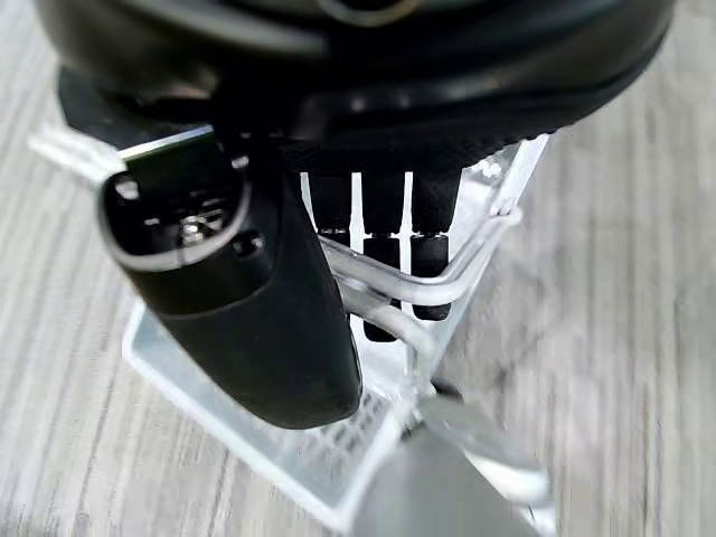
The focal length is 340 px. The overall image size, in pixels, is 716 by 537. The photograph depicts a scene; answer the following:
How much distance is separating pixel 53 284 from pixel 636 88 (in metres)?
1.374

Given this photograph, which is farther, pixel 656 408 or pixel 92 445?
pixel 92 445

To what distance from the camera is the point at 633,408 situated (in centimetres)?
50.4

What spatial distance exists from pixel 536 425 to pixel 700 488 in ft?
0.726

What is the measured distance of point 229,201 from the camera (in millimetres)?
56

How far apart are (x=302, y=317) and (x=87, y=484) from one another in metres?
0.937

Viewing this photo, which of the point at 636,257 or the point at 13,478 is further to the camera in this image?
the point at 13,478

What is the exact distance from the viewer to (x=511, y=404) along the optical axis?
0.542m

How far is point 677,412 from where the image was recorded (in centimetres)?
49.0

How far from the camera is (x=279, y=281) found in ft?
0.197

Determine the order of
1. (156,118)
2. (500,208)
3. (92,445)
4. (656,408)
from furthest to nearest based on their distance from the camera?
(92,445)
(656,408)
(500,208)
(156,118)

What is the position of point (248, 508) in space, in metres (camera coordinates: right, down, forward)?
(-0.193, 0.410, 0.605)

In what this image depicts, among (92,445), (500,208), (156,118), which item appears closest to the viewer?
(156,118)

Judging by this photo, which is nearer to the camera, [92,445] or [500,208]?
[500,208]

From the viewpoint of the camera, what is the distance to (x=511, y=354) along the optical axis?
0.560 m

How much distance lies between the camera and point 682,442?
0.478 meters

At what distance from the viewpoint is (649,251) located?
549 millimetres

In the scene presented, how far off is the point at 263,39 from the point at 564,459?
2.102 feet

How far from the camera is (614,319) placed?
0.538 m

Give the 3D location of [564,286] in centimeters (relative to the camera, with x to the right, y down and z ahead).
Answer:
(34.7, 1.3, 56.6)

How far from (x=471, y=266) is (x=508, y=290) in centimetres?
51.8

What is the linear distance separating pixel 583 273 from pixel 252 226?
2.112ft

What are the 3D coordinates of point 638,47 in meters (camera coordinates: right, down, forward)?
(0.041, -0.034, 0.049)
